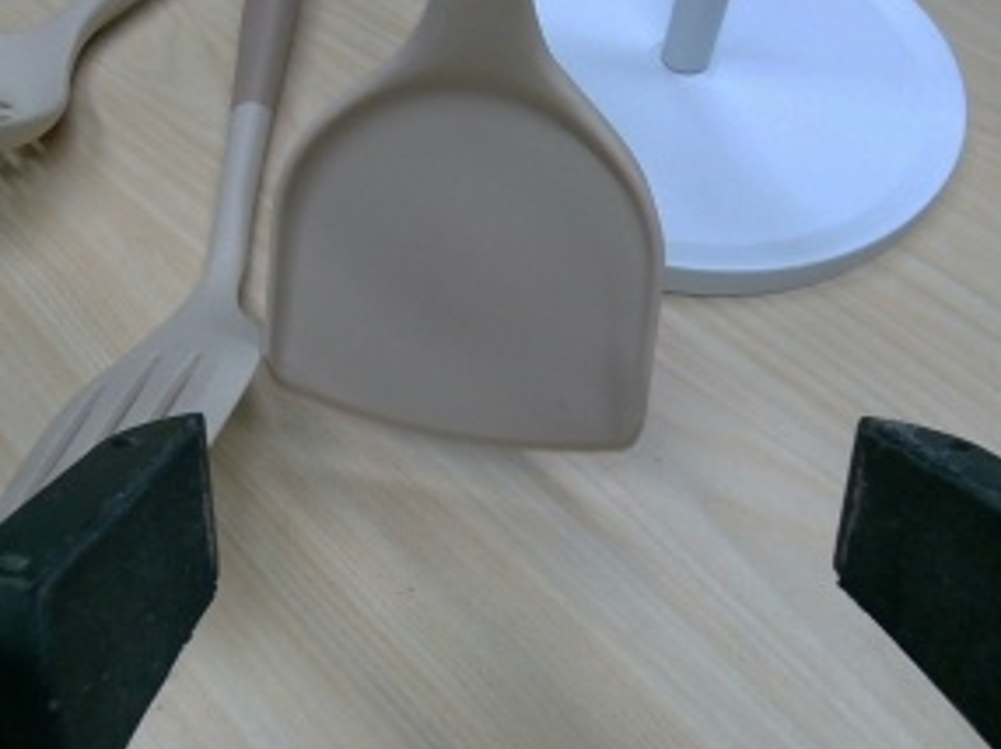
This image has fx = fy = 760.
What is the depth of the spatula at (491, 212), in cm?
17.3
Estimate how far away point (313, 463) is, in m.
0.225
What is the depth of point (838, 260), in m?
0.250
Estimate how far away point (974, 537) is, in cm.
7.7
